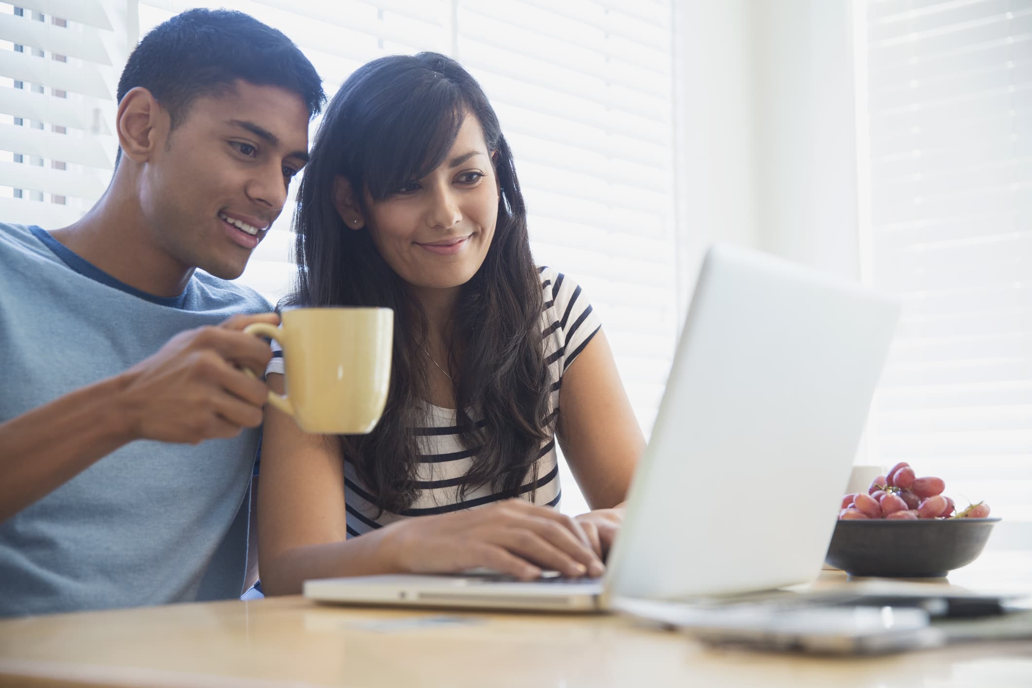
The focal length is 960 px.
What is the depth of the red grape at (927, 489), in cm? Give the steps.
Endpoints: (910, 490), (944, 482)
Actual size ≈ 4.0 cm
Size in the image = sqrt((944 - 910)^2 + (490 - 482)^2) = 35 px
Distance from the camera = focal length * actual size / size in the image = 960 * 4.0 / 35 = 109.7 cm
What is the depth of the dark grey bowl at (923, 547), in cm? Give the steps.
Endpoints: (827, 550), (984, 548)
Actual size ≈ 17.1 cm
Size in the image = sqrt((984 - 827)^2 + (550 - 548)^2) = 157 px
Distance from the camera = focal length * actual size / size in the image = 960 * 17.1 / 157 = 104.6 cm
